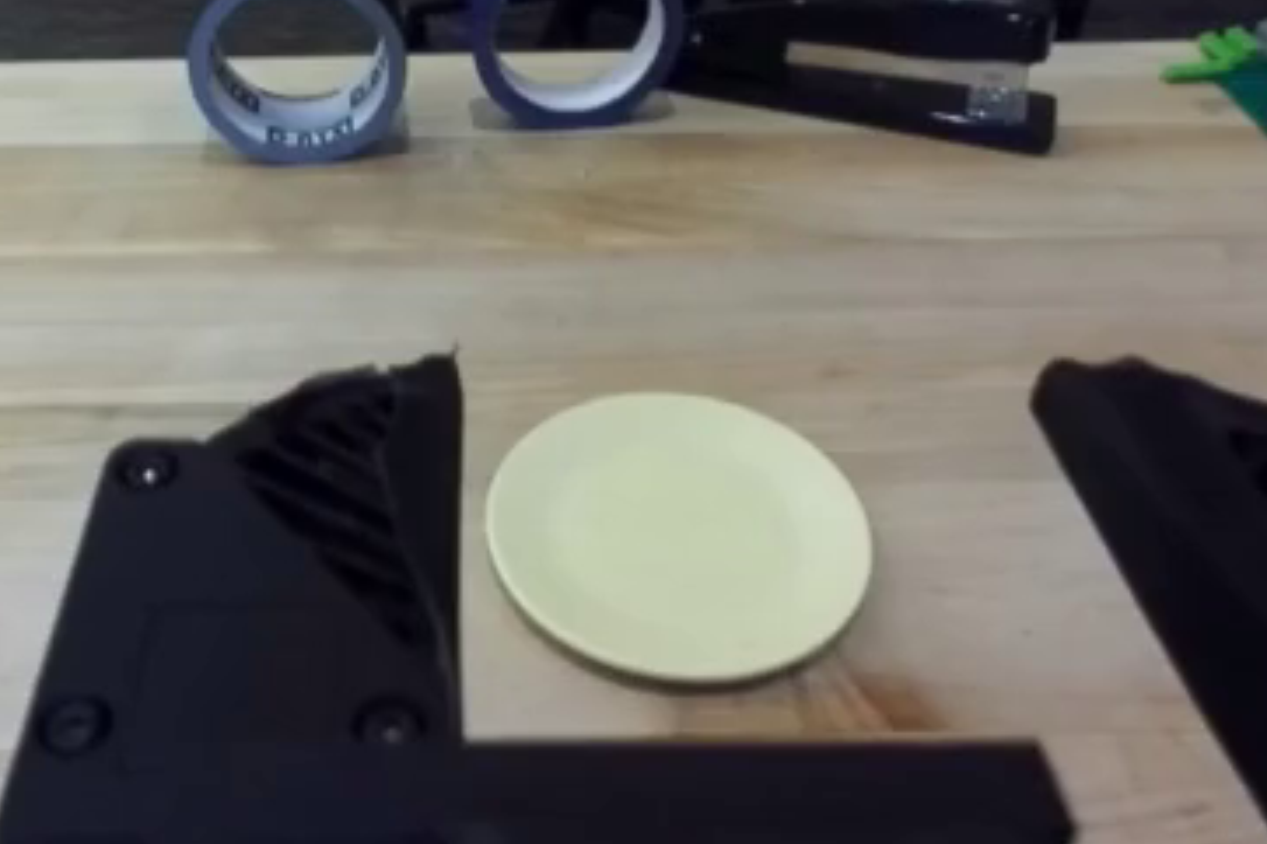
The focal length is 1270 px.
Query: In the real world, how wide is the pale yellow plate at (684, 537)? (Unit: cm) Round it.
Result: 12 cm
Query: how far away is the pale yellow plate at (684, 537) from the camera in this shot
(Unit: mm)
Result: 388 mm
